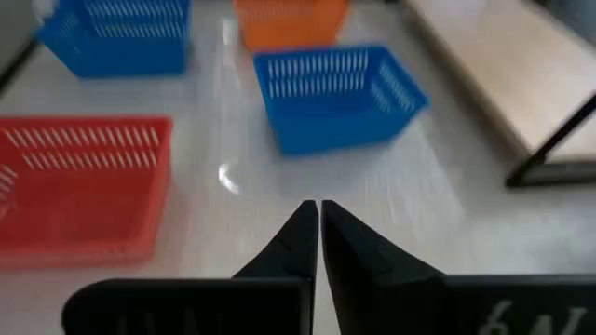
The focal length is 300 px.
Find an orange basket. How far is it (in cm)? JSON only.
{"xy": [282, 23], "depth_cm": 38.9}
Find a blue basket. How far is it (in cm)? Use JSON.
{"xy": [345, 98], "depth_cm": 36.4}
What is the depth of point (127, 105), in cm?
33.6
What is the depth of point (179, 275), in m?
0.223
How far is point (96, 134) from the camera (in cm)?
24.7
